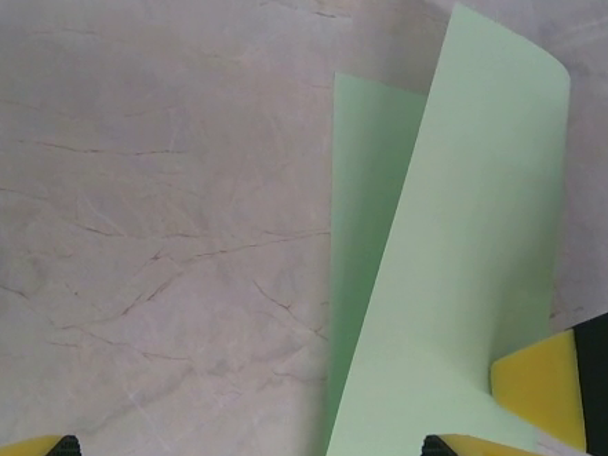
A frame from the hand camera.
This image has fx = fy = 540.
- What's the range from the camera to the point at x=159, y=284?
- 15.9 centimeters.
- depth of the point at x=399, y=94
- 22.2 centimeters.
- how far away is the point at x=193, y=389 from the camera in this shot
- 16.2 centimeters.
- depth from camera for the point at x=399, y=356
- 19.5 centimeters.
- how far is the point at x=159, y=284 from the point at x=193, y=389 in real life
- 3.4 centimeters.
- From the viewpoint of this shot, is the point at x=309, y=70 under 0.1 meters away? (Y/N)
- N.
